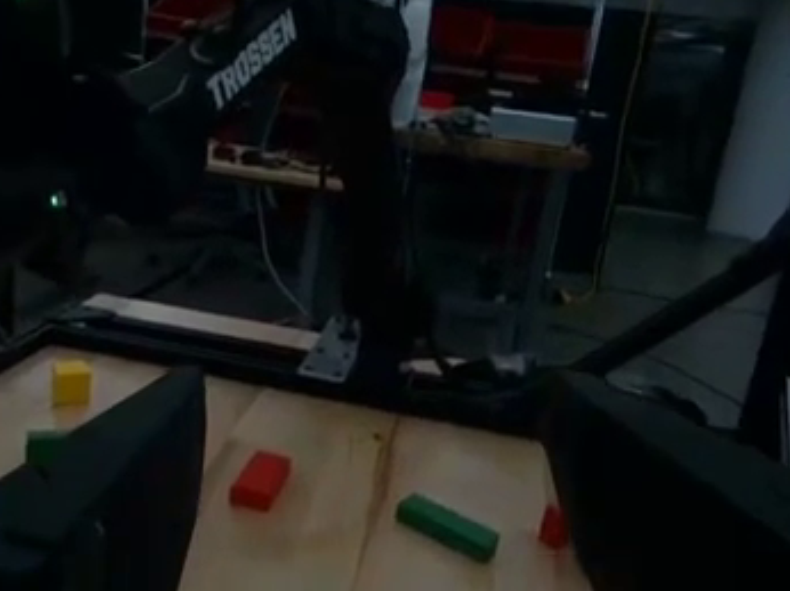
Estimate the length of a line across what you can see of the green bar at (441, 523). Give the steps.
Physical size: about 7.7 cm
Edges: (399, 502), (493, 549)
Size in pixels = sqrt((493 - 399)^2 + (549 - 502)^2) = 105 px
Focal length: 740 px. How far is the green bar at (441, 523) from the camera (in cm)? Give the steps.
Depth = focal length * physical size / size in pixels = 740 * 7.7 / 105 = 54.3 cm
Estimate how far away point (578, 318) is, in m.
3.727
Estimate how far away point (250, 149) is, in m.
3.289
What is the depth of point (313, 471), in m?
0.625
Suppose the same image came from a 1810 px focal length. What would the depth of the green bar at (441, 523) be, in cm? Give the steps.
Depth = focal length * physical size / size in pixels = 1810 * 7.7 / 105 = 132.7 cm
